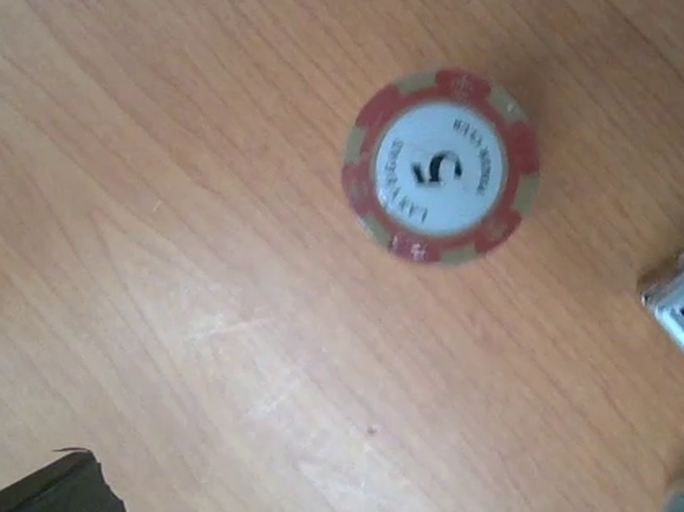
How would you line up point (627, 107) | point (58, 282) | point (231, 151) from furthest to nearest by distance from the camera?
point (58, 282) > point (231, 151) > point (627, 107)

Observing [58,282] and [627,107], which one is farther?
[58,282]

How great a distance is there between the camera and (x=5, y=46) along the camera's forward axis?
0.229m

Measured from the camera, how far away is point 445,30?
0.188 meters

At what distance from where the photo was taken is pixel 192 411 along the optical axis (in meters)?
0.228

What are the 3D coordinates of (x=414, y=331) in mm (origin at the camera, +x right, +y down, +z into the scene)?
(23, 24, 203)

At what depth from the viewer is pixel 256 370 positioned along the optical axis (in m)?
0.219

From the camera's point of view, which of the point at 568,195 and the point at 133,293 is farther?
the point at 133,293

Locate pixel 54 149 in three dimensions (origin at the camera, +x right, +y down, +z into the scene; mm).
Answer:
(-98, -36, 229)

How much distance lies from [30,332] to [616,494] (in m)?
0.209

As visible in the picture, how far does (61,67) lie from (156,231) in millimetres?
64

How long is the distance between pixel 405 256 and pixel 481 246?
16mm

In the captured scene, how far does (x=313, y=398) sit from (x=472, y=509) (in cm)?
6.3

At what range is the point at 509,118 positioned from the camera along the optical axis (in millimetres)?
123

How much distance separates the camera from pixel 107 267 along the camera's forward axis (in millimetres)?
229

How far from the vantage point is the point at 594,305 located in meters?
0.187

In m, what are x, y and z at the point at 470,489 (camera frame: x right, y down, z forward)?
(0.042, 0.076, 0.205)

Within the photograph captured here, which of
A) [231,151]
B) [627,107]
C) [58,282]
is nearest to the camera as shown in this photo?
[627,107]

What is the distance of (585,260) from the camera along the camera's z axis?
186mm

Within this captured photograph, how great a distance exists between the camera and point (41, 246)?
23.5 cm

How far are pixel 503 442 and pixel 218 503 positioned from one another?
0.103m
